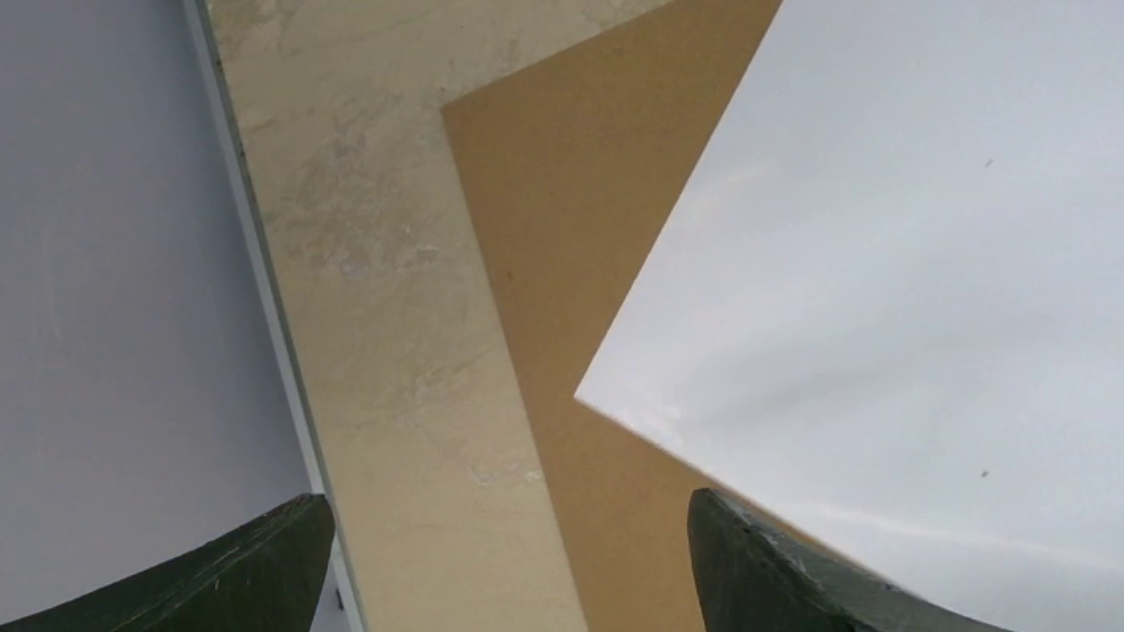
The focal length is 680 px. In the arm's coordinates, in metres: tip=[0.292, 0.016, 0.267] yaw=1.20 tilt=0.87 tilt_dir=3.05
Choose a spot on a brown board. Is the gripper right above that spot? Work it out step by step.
Brown board: pixel (577, 238)
Going straight down, the gripper lands at: (666, 431)
Error right in the image ~ -0.052 m
Error up in the image ~ 0.112 m
Image right, in the arm's axes = (cos(yaw), sin(yaw)) = (cos(1.20), sin(1.20)) = (0.362, 0.932)
Image up, in the arm's axes = (-sin(yaw), cos(yaw)) = (-0.932, 0.362)
Move = error right * image right + error up * image up = -0.052 * (0.362, 0.932) + 0.112 * (-0.932, 0.362) = (-0.123, -0.008) m
Target = tip + move = (0.292, 0.016) + (-0.123, -0.008) = (0.169, 0.008) m
Distance to move = sqrt((-0.123)**2 + (-0.008)**2) = 0.123 m
Lined up (within 0.02 m)? 0.123 >= 0.02, so no
